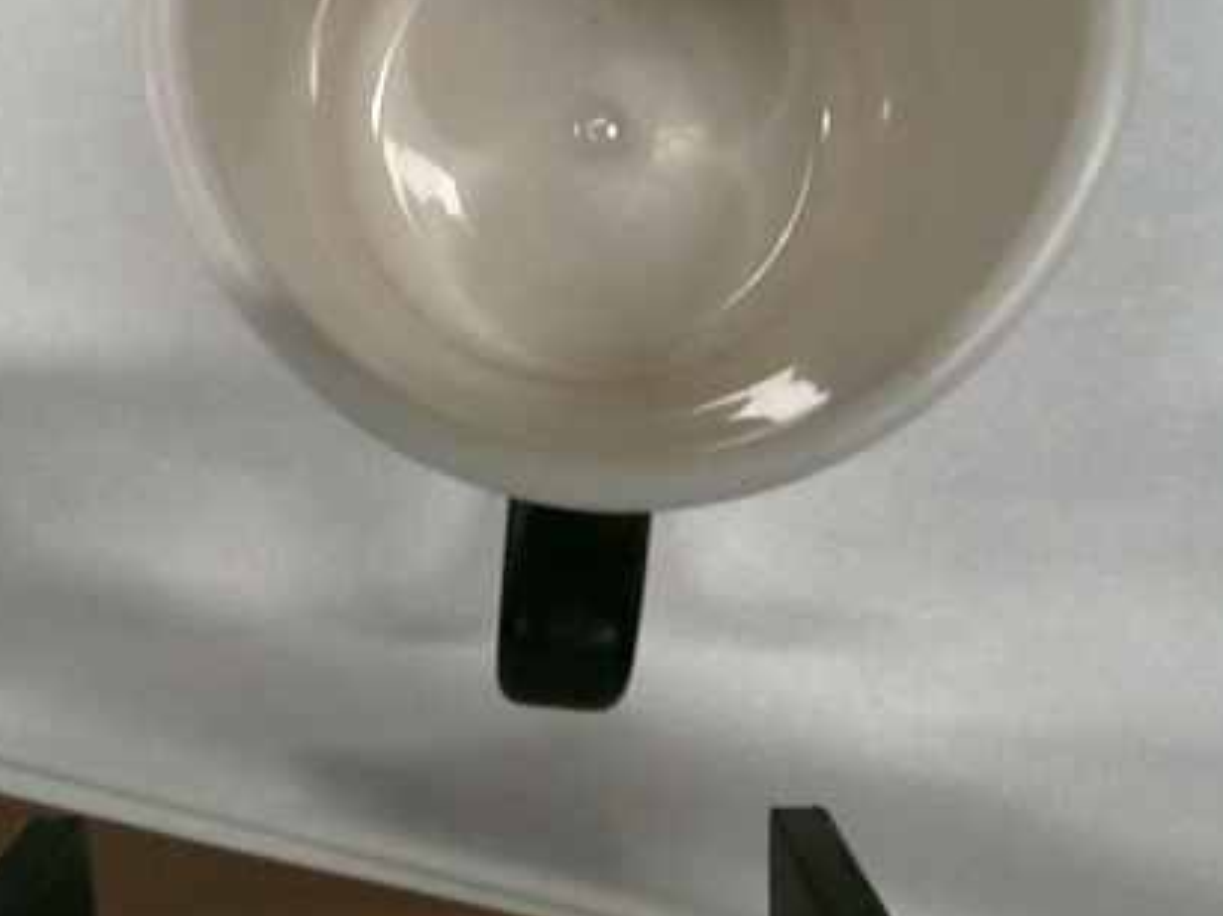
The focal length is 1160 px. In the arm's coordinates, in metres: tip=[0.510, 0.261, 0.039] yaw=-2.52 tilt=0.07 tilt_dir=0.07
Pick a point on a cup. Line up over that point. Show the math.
Cup: pixel (638, 60)
Going straight down, the gripper lands at: (454, 748)
Gap right in the picture ≈ 0.031 m
Gap up in the picture ≈ 0.114 m
Picture right, in the arm's axes = (cos(yaw), sin(yaw)) = (cos(-2.52), sin(-2.52)) = (-0.813, -0.582)
Picture up, in the arm's axes = (-sin(yaw), cos(yaw)) = (0.582, -0.813)
Move = gap right · picture right + gap up · picture up = 0.031 · (-0.813, -0.582) + 0.114 · (0.582, -0.813) = (0.041, -0.111) m
Target = tip + move = (0.510, 0.261) + (0.041, -0.111) = (0.551, 0.150) m
Distance to move = √(0.041² + (-0.111)²) = 0.118 m
Lined up to begin with (within 0.02 m)? 0.118 ≥ 0.02, so no
